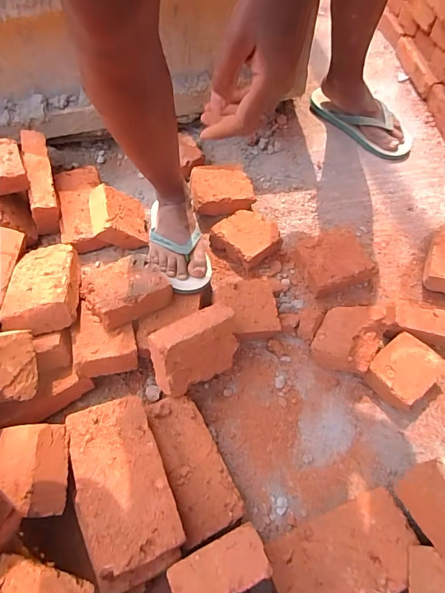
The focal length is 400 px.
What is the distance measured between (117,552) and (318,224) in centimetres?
68.4

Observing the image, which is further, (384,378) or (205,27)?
(205,27)

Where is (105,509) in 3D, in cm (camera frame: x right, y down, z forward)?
(-13.8, 25.0, 46.3)

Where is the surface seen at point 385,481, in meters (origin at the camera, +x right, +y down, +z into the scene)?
(0.242, 0.278, 0.622)

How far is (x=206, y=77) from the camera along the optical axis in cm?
85.9

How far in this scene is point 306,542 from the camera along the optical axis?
0.53 metres

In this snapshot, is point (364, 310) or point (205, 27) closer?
point (364, 310)

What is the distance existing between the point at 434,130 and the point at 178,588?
3.429ft

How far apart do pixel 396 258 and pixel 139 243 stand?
0.52 m

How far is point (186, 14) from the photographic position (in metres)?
0.76

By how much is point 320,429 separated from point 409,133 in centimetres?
72.4

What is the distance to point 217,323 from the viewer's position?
0.62 metres

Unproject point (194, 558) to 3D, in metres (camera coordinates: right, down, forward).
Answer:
(-0.030, 0.265, 0.406)

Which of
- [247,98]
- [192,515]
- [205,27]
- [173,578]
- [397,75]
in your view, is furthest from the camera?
[397,75]

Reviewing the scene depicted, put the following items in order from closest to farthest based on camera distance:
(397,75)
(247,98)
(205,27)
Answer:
(247,98) < (205,27) < (397,75)

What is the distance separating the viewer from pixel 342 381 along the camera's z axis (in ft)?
2.31

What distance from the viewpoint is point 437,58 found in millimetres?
980

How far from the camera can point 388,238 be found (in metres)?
0.85

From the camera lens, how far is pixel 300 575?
51.7cm

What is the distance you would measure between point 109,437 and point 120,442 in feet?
0.05

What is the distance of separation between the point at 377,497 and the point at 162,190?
1.931 ft

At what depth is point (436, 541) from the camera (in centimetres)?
48.8

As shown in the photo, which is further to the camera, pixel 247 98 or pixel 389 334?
pixel 389 334
